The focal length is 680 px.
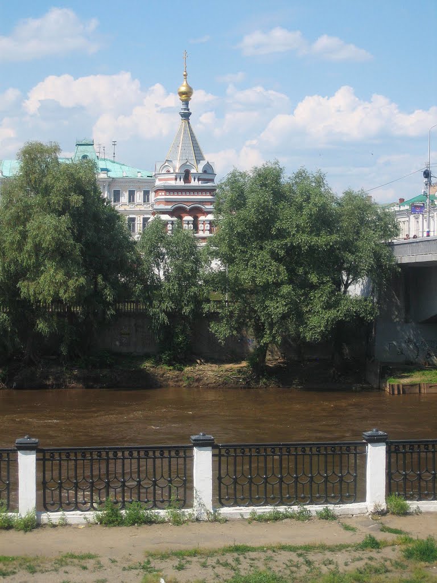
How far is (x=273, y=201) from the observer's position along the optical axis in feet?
86.2

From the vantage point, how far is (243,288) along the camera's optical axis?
27.1 meters

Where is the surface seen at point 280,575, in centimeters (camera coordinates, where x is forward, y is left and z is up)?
(714, -66, -298)

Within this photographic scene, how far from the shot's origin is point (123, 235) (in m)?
28.7

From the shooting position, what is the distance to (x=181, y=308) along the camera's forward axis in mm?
29219

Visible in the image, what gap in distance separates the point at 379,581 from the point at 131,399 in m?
19.6

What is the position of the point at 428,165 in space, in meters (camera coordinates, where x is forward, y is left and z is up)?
(37.72, -11.67, 6.97)

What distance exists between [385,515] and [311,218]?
17.5 m

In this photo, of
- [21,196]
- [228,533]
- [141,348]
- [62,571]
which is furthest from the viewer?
[141,348]

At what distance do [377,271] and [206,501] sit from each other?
65.4 feet

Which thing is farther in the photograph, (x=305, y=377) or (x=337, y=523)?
(x=305, y=377)

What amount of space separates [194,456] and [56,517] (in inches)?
76.4

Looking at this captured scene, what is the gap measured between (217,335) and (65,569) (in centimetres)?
1990

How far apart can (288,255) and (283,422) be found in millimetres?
7604

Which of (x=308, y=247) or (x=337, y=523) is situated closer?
(x=337, y=523)

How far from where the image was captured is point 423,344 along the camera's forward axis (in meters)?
29.5

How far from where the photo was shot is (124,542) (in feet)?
26.7

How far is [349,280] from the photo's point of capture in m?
28.7

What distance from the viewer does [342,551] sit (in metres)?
7.83

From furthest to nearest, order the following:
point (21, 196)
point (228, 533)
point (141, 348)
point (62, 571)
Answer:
point (141, 348)
point (21, 196)
point (228, 533)
point (62, 571)

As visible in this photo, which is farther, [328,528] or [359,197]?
[359,197]

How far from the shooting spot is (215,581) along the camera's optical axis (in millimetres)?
6980

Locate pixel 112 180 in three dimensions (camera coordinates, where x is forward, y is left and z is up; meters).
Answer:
(70.81, 11.00, 11.60)
